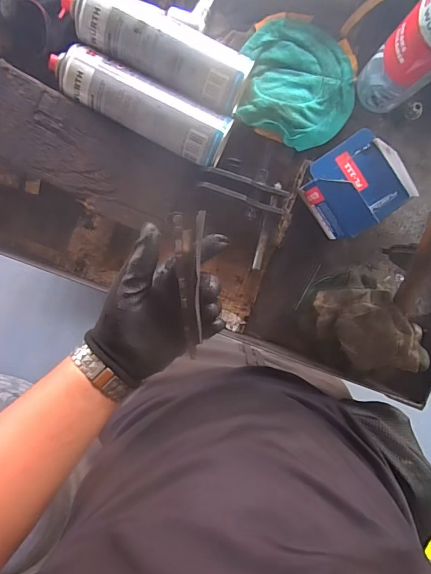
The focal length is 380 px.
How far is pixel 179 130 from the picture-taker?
43.2 centimetres

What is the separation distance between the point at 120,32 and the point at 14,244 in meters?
0.284

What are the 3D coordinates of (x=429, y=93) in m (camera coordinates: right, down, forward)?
(0.265, -0.241, 0.476)

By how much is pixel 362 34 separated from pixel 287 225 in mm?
250

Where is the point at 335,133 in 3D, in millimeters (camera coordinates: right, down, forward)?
(152, -196, 488)

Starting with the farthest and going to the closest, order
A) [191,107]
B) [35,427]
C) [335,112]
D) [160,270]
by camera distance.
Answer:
[335,112], [191,107], [160,270], [35,427]

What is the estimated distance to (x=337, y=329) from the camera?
1.620 feet

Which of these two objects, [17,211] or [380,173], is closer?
[380,173]

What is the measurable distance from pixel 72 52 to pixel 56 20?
0.175 ft

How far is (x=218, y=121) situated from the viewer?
43.3 cm

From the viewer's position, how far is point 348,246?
1.670 ft

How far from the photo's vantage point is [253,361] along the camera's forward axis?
54.3cm

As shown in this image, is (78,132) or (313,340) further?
(313,340)

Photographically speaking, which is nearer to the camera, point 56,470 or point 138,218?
point 56,470

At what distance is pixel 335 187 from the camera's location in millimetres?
419

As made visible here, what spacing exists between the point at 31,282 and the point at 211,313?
3.781 feet

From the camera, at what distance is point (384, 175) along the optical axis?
0.423 metres

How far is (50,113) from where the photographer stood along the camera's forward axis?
1.416 ft

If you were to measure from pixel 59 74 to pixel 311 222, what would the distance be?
348mm

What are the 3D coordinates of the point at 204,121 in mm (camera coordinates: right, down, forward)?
(-12, -186, 429)

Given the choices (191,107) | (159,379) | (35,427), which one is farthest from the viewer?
(159,379)

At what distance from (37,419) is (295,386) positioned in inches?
11.94

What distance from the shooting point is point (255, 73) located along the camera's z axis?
1.551ft
